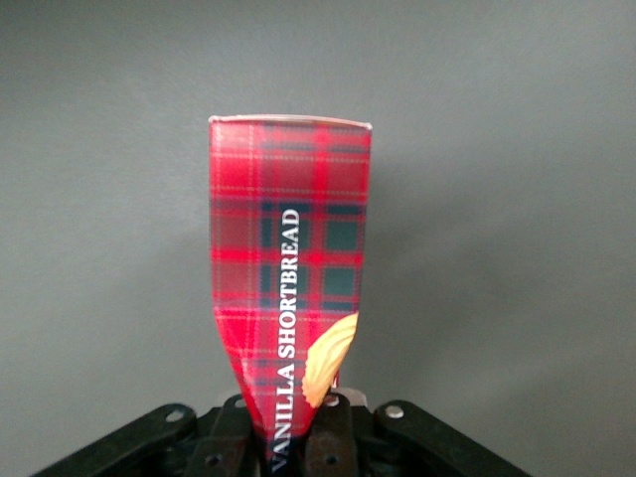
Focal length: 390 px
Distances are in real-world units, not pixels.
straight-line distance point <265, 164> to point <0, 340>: 343 millimetres
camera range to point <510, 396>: 329 millimetres
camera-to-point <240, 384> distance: 97 millimetres
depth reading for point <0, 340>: 309 millimetres
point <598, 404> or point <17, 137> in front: point <17, 137>
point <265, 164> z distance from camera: 89 millimetres
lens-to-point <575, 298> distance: 316 millimetres
